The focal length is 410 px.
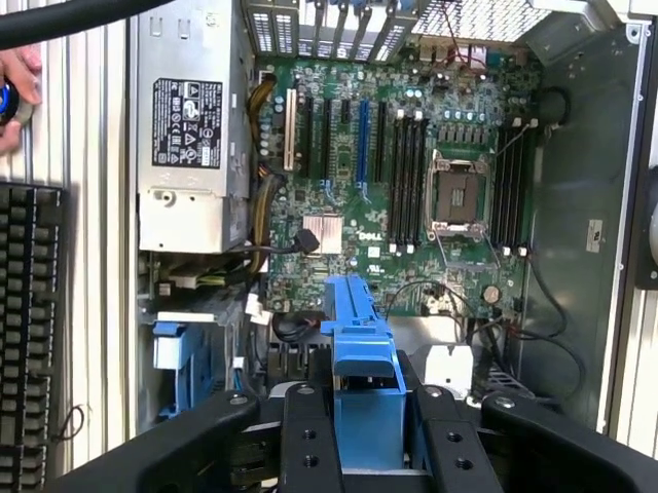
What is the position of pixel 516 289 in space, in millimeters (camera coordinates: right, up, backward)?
(230, -47, -493)

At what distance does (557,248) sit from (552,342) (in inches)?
3.97

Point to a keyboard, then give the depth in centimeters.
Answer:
[26,308], 43.7 centimeters

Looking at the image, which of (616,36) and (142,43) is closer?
(142,43)

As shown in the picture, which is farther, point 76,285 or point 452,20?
point 76,285

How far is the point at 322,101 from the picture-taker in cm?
45.2

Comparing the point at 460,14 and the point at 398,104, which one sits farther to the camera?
the point at 398,104

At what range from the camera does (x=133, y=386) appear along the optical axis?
1.033ft

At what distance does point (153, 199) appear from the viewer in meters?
0.306

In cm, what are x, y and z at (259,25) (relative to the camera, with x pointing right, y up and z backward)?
(-6.3, 20.7, -36.7)

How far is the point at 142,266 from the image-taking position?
1.073 ft

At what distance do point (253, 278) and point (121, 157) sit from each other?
214mm

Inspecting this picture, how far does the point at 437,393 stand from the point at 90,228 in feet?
1.559

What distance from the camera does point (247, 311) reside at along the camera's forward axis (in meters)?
0.406

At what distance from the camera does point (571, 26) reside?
0.347m

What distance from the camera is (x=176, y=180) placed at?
0.305 m

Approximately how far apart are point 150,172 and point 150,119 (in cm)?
3.9

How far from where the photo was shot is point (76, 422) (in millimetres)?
486
